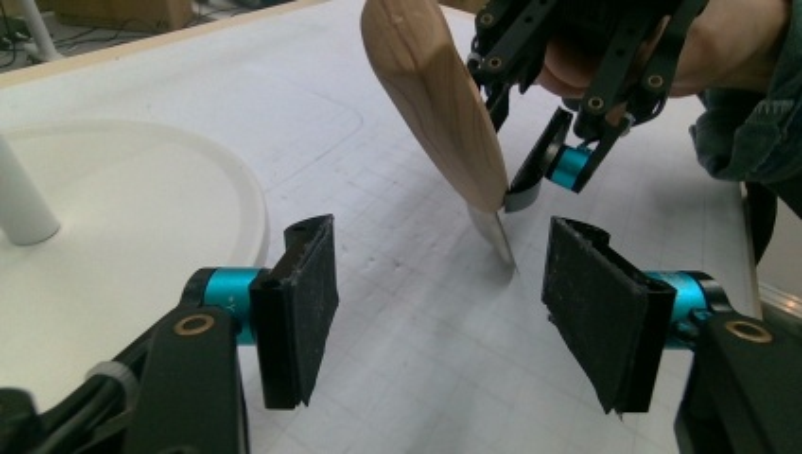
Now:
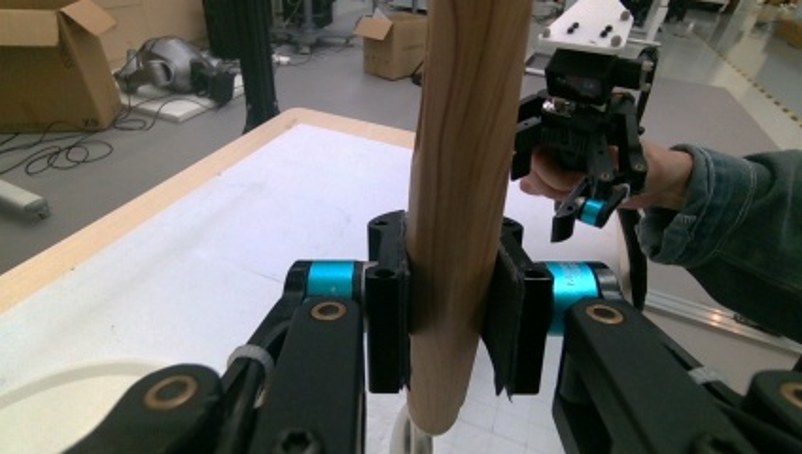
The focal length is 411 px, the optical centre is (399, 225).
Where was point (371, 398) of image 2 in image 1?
[425, 209]
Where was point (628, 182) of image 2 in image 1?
moved
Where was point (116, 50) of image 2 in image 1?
out of view
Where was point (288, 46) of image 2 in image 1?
out of view
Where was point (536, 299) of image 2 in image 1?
on the gripper
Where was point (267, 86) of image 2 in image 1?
out of view
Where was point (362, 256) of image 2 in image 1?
hidden
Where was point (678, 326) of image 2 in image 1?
hidden
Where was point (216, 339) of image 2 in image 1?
[256, 133]
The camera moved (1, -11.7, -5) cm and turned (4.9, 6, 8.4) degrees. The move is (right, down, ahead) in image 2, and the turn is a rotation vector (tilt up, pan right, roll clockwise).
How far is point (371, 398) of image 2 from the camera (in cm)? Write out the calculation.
Match in image 1: (425, 209)
Lens distortion: small
With the camera's turn undone = (425, 209) rotated by (-4.9, -6, -8.4) degrees = (382, 244)
Disparity in y = 244 - 398 = -154 px
Pixels from centre = 244 - 225 = 19 px
Depth = (focal length * move down - pixels from centre * move ahead) / disparity = (411 * (-11.7) - 19 * (-5)) / (-154) = (-4808.7 - (-95)) / (-154) = -4713.7 / (-154) = 30.6 cm
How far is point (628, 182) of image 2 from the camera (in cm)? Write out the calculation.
Match in image 1: it moved, so can't triangulate
Depth by eye ≈ 26.7 cm
